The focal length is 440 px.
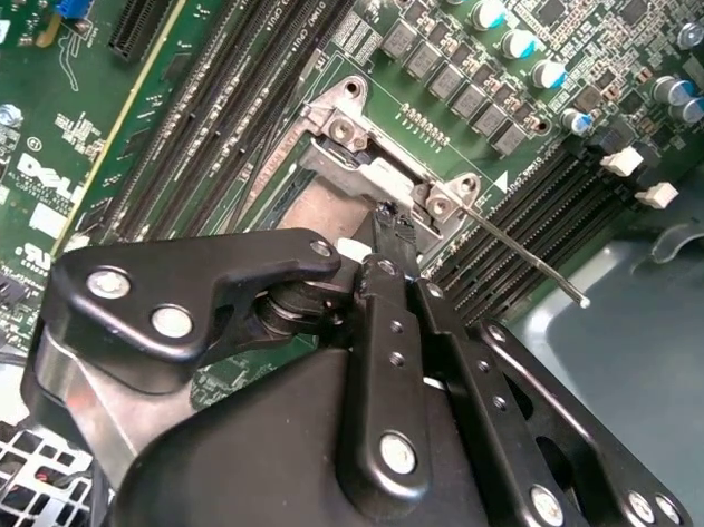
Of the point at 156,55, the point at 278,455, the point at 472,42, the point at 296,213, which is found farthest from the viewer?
the point at 296,213

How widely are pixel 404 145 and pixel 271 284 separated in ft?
0.287

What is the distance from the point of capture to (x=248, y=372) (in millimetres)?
215

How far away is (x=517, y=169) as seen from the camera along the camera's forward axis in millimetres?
166

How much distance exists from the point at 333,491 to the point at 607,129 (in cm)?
14.3

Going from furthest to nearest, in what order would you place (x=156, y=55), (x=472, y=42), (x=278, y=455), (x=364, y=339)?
(x=472, y=42)
(x=156, y=55)
(x=364, y=339)
(x=278, y=455)

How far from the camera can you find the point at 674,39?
14.5 centimetres

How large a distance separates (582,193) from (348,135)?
93 mm

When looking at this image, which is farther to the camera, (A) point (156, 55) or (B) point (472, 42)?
(B) point (472, 42)

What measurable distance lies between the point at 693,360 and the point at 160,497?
15.1 cm

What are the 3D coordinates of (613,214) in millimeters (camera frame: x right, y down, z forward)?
(103, -19, 172)

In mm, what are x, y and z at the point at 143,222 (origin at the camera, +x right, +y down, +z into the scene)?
(-82, -16, 173)

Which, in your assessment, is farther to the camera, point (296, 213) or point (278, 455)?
point (296, 213)

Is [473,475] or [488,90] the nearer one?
[473,475]

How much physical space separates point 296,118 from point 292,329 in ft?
0.264

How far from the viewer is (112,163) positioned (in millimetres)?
140

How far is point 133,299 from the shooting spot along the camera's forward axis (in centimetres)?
6.9

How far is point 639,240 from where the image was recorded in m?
0.173

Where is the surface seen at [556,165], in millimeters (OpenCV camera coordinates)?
(74, -36, 159)

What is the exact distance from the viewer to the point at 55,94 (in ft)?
0.506

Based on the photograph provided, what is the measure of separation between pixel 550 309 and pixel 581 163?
6.5cm

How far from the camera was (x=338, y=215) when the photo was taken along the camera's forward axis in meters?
0.168

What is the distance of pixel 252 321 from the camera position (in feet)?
0.360
